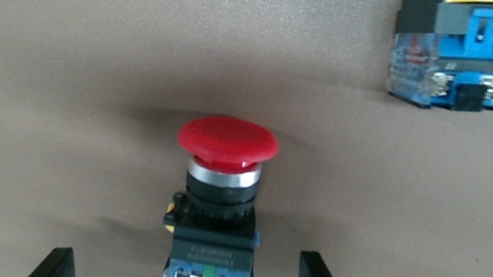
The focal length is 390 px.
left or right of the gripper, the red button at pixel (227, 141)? Going by the photo, right.
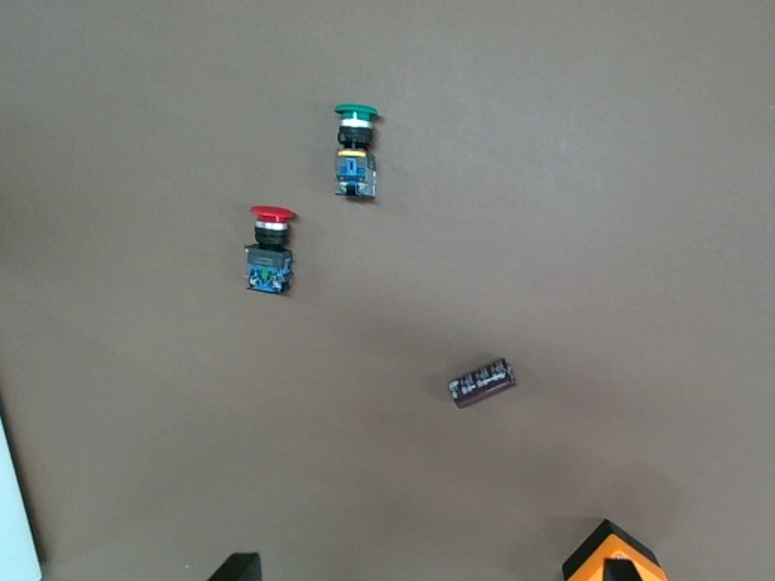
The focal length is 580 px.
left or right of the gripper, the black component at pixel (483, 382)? Going by the photo, right.
